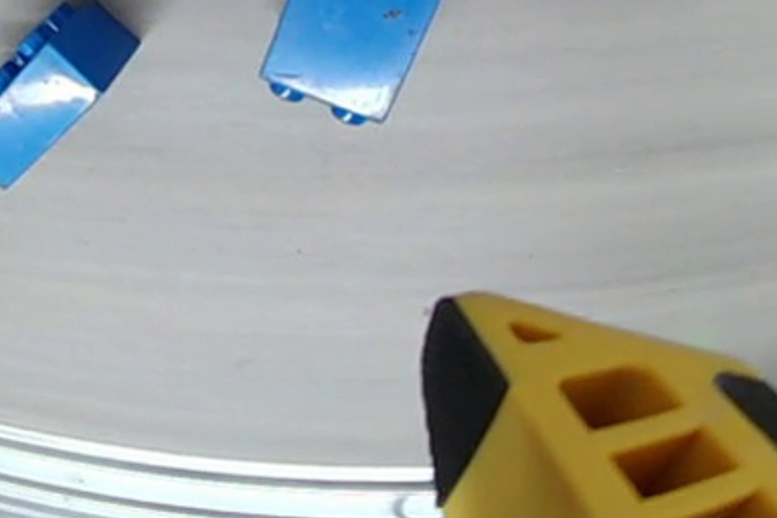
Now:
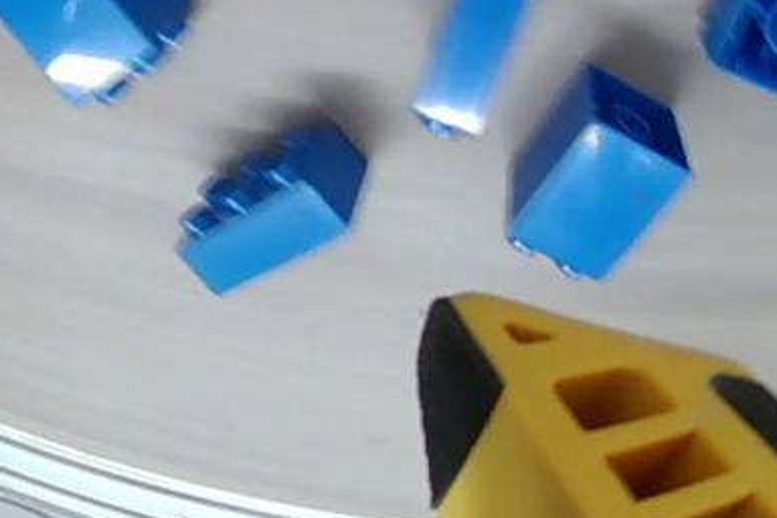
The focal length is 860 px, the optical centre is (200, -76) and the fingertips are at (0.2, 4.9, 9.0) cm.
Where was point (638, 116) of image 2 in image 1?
out of view
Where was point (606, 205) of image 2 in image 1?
[357, 29]
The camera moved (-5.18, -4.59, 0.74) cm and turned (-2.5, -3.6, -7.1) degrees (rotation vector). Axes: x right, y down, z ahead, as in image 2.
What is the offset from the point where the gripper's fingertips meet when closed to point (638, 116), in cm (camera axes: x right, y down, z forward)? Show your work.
Match in image 1: out of view, so can't triangulate
Depth ≈ 18.5 cm
Right of the camera ≈ 10.8 cm
Down from the camera ≈ 4.7 cm
Offset = (right, down, depth) - fingertips = (10.8, 4.7, 18.5) - (0.2, 4.9, 9.0) = (10.6, -0.2, 9.5) cm
Between the fingers? no
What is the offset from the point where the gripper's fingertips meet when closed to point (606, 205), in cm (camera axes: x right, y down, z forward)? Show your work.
Match in image 1: (357, 29)
Lens distortion: too large to triangulate
Depth ≈ 17.4 cm
Right of the camera ≈ 9.5 cm
Down from the camera ≈ 6.5 cm
Offset = (right, down, depth) - fingertips = (9.5, 6.5, 17.4) - (0.2, 4.9, 9.0) = (9.3, 1.6, 8.4) cm
Between the fingers? no
